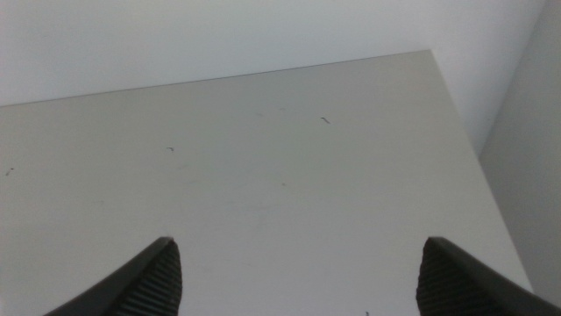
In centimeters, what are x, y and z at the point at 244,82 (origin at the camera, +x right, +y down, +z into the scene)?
(-5.5, -11.4, 61.0)

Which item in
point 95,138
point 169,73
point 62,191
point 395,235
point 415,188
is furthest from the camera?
point 169,73

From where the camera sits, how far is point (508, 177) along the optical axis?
705 millimetres

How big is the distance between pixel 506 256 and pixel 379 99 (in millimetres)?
255

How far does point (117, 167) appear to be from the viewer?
1.711 ft

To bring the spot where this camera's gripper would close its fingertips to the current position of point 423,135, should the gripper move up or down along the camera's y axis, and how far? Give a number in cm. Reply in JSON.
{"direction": "up", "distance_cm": 5.9}

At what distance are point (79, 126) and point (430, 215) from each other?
0.48 m

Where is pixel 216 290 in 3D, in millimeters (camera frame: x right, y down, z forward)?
(-66, 136, 406)

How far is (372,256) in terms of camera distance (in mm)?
410

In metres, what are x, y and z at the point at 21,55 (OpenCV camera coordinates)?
(-0.367, -0.143, 0.563)

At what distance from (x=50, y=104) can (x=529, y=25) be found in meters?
0.72

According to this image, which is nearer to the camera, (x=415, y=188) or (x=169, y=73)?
(x=415, y=188)

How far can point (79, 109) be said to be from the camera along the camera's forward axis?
23.39 inches

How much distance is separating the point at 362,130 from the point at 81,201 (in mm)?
366

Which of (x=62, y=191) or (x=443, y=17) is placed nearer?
(x=62, y=191)

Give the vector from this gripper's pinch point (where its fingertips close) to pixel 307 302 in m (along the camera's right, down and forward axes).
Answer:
(0.019, 0.110, 0.270)

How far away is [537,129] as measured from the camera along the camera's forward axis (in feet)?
1.99

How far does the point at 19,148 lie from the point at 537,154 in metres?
0.76

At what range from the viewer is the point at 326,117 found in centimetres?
54.3

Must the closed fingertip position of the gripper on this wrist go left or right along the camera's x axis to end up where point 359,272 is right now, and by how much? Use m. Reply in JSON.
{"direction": "right", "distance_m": 0.073}

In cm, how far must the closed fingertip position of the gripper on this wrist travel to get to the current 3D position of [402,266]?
31.5

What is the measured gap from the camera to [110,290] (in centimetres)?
8.3

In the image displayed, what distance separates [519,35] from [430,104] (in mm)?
198

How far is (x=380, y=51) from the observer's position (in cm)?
60.0

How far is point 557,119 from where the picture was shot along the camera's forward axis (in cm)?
55.7

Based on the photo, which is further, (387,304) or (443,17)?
(443,17)

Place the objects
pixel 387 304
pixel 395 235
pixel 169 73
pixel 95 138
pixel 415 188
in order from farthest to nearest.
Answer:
pixel 169 73 → pixel 95 138 → pixel 415 188 → pixel 395 235 → pixel 387 304
